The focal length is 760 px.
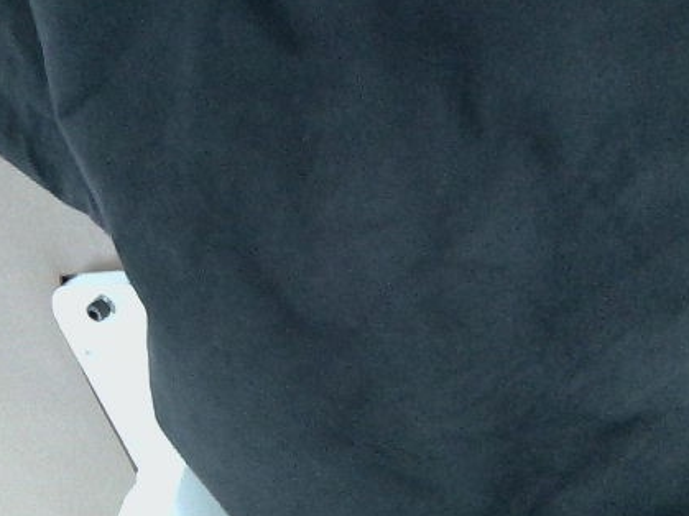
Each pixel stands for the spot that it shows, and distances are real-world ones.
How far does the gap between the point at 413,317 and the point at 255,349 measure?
2.19 inches

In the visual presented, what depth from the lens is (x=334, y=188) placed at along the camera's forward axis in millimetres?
246

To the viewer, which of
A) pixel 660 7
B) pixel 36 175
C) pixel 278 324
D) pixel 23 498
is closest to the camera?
pixel 660 7

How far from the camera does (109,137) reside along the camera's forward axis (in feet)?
0.853

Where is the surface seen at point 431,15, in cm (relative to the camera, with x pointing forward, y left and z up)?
(21.7, -2.4, 6.8)

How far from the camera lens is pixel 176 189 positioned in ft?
0.847

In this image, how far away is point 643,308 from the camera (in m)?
0.234

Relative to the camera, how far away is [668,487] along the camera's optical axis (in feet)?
0.869

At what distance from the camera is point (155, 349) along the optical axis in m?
0.277

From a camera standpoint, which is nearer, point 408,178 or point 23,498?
point 408,178

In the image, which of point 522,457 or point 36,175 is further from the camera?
point 36,175

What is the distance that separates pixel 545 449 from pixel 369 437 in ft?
0.201

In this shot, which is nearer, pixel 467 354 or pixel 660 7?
pixel 660 7

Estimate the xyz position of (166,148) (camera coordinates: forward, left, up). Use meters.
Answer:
(0.257, 0.060, 0.037)

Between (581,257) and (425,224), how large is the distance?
0.049m

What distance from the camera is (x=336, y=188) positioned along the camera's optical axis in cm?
24.5

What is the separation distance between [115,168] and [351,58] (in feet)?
0.299

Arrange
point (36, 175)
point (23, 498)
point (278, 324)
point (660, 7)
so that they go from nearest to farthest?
point (660, 7) < point (278, 324) < point (36, 175) < point (23, 498)

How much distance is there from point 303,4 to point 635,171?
0.108m

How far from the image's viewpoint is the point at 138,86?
0.254m

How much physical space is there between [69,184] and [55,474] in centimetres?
25.1

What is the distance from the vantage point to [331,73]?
0.235m

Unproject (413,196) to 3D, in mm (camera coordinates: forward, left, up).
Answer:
(239, -21, 19)
